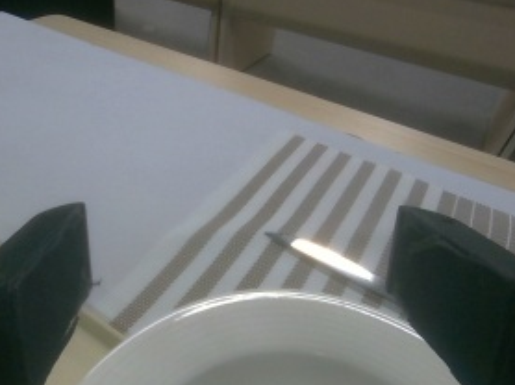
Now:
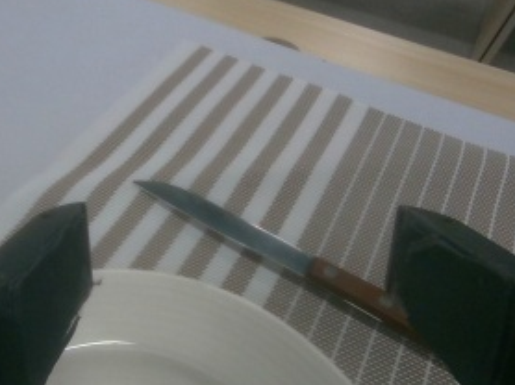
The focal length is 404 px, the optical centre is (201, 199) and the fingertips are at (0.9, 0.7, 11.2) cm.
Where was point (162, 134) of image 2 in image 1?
[279, 198]
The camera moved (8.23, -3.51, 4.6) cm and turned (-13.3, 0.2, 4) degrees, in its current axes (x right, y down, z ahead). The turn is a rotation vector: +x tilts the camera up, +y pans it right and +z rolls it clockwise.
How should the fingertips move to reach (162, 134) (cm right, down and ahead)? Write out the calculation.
Same point in image 1: (279, 198)
Lens distortion: small
Without the rotation = (279, 198) rotated by (13.3, -0.2, -4) degrees = (276, 97)
Parallax in x = 276 - 162 = 114 px
Pixels from centre = 276 - 201 = 75 px
Depth = (focal length * move right - pixels from centre * move ahead) / parallax = (404 * 8.23 - 75 * 4.6) / 114 = (3324.92 - 345) / 114 = 2979.92 / 114 = 26.1 cm
Right of the camera = (x - centre x) * depth / focal length = (162 - 201) * 26.1 / 404 = -2.5 cm
Down from the camera = (y - centre y) * depth / focal length = (134 - 199) * 26.1 / 404 = -4.2 cm
From the fingertips = (right, down, depth) - fingertips = (-2.5, -4.2, 26.1) - (0.9, 0.7, 11.2) = (-3.4, -4.9, 14.9) cm
Would the fingertips close on that exact spot? no
